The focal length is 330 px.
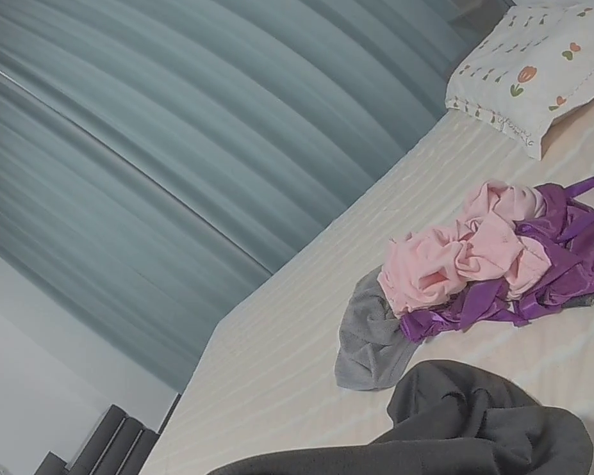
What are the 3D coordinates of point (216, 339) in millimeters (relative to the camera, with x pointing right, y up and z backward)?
(-390, -506, -1574)

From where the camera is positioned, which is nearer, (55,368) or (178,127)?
(178,127)

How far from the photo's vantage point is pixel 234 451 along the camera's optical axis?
2.181 ft

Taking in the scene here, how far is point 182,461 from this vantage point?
800 millimetres

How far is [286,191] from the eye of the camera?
69.35 inches

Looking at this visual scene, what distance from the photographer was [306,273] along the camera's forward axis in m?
1.249

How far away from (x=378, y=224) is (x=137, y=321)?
82.12 inches

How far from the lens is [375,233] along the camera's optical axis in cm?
100.7

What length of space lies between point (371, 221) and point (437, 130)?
427mm

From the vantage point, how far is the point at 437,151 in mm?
1065

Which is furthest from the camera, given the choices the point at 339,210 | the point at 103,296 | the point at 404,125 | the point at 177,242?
the point at 103,296

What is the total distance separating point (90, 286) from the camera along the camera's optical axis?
7.358 feet

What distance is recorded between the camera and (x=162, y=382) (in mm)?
2627

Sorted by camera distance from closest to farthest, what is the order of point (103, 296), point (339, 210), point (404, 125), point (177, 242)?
point (404, 125) → point (339, 210) → point (177, 242) → point (103, 296)

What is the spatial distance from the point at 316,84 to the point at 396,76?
351mm

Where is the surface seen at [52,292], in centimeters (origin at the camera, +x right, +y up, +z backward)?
(-210.2, -40.3, -233.9)

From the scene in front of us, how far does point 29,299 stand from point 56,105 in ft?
5.576

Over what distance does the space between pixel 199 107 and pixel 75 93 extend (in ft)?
2.511

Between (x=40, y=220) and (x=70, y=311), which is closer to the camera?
(x=40, y=220)

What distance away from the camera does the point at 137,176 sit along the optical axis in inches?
70.99

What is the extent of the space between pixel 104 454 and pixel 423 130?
2.957 metres

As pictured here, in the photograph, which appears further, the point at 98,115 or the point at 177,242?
the point at 177,242

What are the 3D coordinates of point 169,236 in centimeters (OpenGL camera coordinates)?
(-77.3, 2.5, -196.0)
